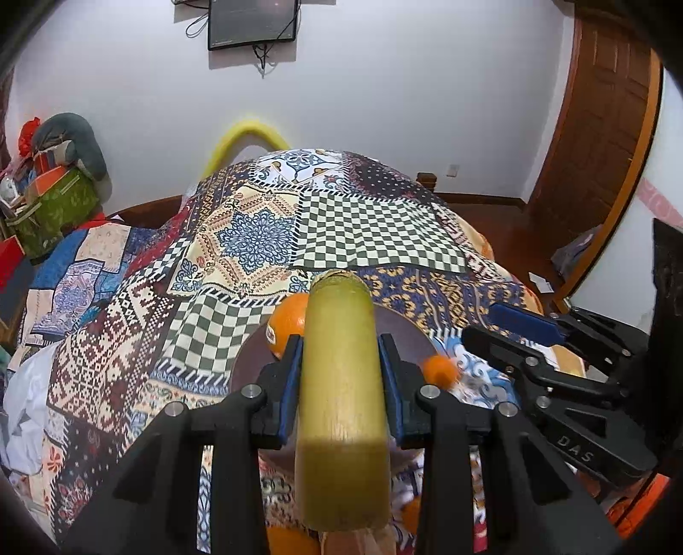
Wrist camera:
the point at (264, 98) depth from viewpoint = 101 cm
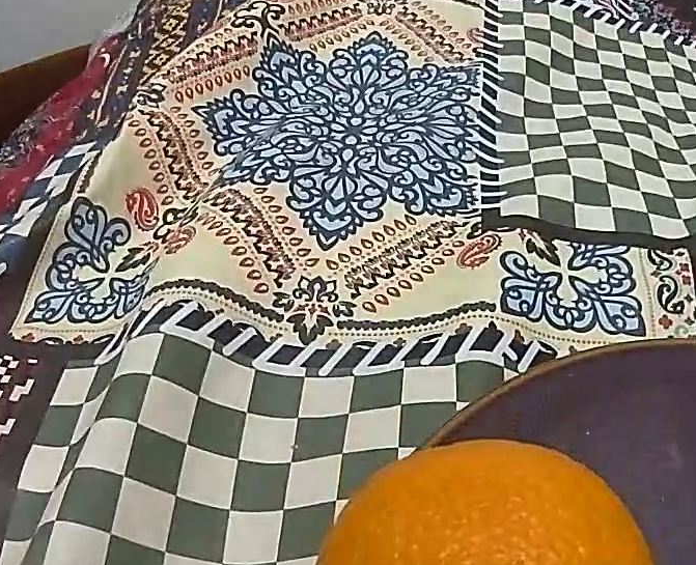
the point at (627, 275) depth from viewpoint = 21 cm
